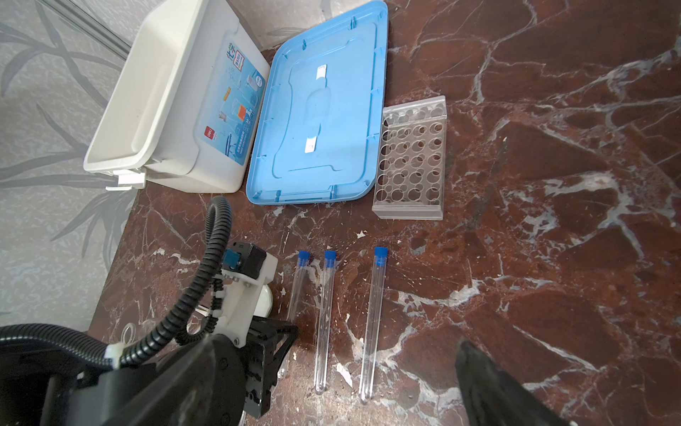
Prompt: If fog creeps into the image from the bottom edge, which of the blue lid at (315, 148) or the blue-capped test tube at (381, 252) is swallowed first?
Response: The blue-capped test tube.

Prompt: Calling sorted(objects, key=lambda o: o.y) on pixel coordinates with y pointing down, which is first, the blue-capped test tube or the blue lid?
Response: The blue lid.

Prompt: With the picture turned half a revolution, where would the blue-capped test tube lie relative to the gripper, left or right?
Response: Left.

